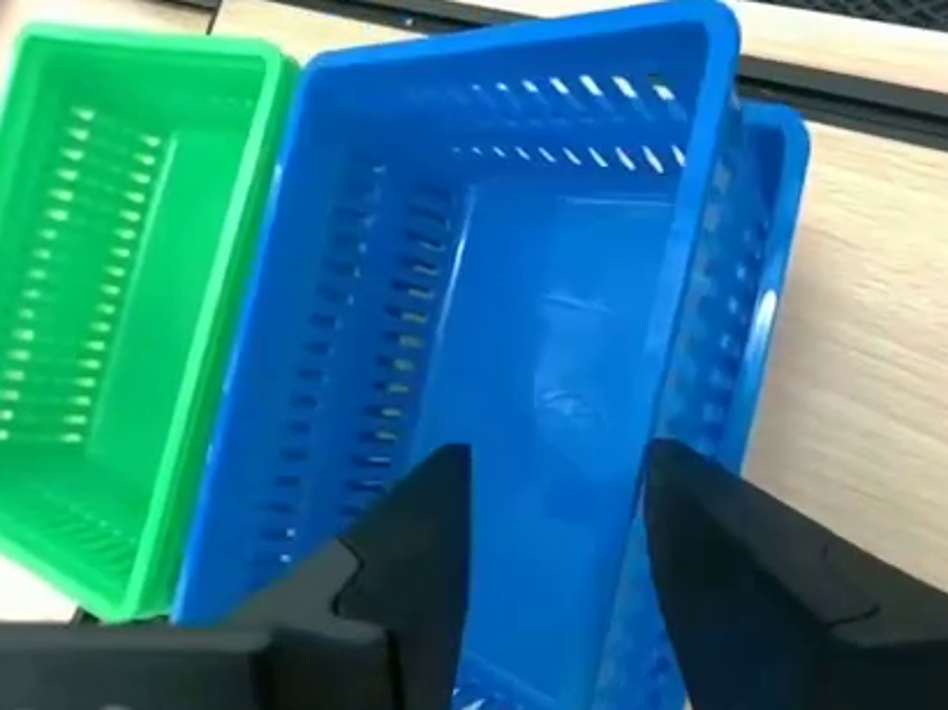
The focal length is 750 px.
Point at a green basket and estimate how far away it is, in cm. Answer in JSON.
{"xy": [68, 408], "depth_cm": 27.0}
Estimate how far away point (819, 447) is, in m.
0.19
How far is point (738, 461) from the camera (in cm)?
14.3
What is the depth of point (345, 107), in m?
0.19
